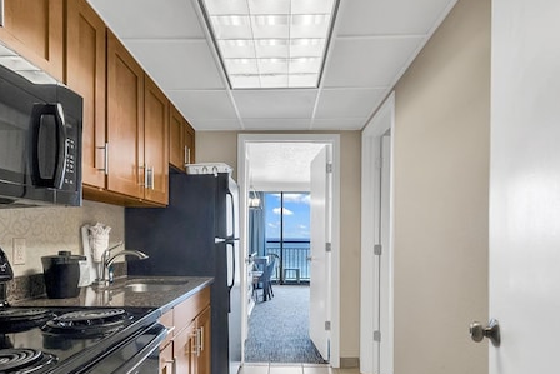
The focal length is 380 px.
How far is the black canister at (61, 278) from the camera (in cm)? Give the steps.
Edges: (63, 251), (63, 299)
Actual size ~ 21.5 cm
Size in the image = 299 - 251 = 48 px
Distance = focal length * actual size / size in the image = 380 * 21.5 / 48 = 170.2 cm
